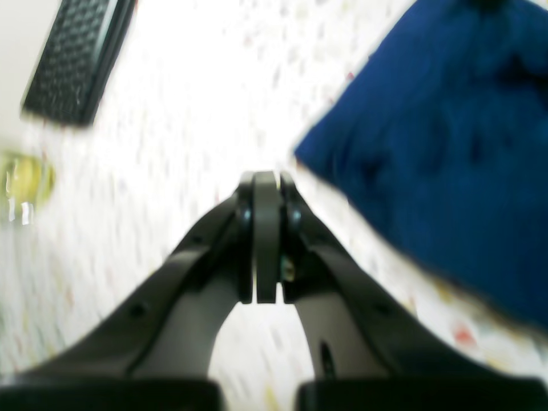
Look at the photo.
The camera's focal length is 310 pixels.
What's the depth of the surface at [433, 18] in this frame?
I'd say 9.0 in.
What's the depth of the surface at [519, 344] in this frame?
I'd say 7.4 in.
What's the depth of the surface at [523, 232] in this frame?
I'd say 7.4 in.
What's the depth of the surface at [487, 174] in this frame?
I'd say 8.0 in.
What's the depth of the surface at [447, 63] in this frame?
I'd say 8.7 in.
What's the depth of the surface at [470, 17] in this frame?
I'd say 8.5 in.
